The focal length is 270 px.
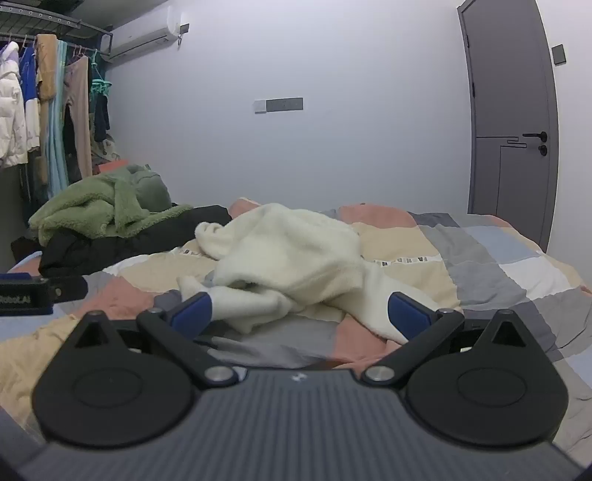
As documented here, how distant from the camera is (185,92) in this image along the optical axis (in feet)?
6.019

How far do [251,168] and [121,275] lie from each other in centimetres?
150.6

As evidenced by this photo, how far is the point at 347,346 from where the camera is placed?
33.8 cm

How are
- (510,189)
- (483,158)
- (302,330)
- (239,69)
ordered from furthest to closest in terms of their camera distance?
1. (239,69)
2. (483,158)
3. (510,189)
4. (302,330)

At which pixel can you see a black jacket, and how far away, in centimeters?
[122, 241], 67.6 centimeters

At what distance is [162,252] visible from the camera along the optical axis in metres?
0.697

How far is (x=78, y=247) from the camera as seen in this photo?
1.892 feet

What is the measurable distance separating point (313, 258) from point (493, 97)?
1.683 m

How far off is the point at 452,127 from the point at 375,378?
2067 millimetres

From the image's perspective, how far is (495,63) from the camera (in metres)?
1.123

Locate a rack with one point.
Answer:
(75, 24)

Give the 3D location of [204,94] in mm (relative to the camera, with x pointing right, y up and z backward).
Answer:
(-724, 1007, -1827)

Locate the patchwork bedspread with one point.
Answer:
[481,266]

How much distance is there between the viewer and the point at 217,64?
1748mm

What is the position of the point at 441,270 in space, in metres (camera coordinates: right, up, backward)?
(0.292, -0.089, -0.508)

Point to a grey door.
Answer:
(514, 122)

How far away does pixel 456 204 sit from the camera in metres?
1.808

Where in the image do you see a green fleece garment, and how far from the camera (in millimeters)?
[96,215], 652 millimeters

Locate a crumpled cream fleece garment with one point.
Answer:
(292, 259)

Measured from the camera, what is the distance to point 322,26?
157.7 cm

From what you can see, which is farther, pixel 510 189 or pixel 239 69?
pixel 239 69

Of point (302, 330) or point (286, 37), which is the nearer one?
point (302, 330)

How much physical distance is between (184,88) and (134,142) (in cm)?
66.4
